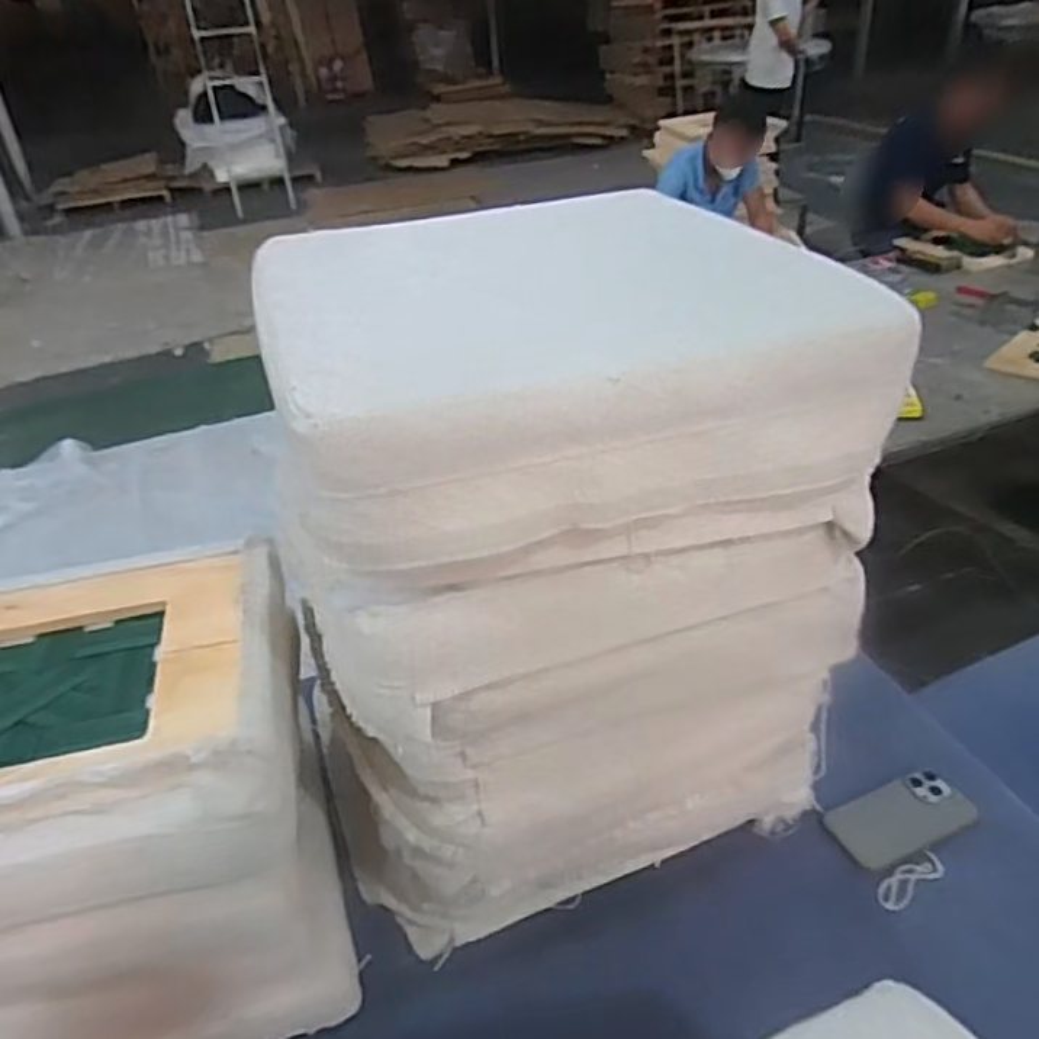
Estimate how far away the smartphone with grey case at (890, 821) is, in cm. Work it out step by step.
Edges: (843, 848), (962, 793)
Actual span ≈ 14.7 cm
Span in pixels = √((962 - 843)² + (848 - 793)²) = 131 px
Focal length ≈ 850 px
Depth = focal length × actual span / span in pixels = 850 × 14.7 / 131 = 95.4 cm
